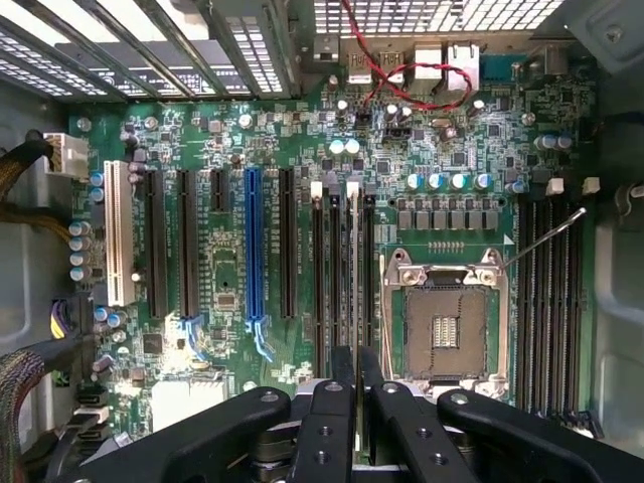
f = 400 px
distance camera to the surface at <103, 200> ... 23.7 centimeters
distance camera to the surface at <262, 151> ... 24.0 centimeters
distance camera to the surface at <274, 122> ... 23.9 centimeters
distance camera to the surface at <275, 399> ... 10.2 centimeters
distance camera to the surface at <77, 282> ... 24.3 centimeters
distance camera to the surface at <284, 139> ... 23.9 centimeters
